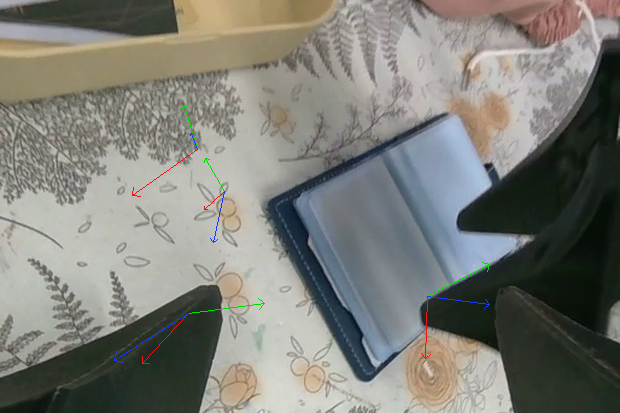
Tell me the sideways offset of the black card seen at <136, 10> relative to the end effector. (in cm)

It comes to 9.2 centimetres left.

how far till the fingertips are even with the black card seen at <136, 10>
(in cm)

12.2 centimetres in the pointing direction.

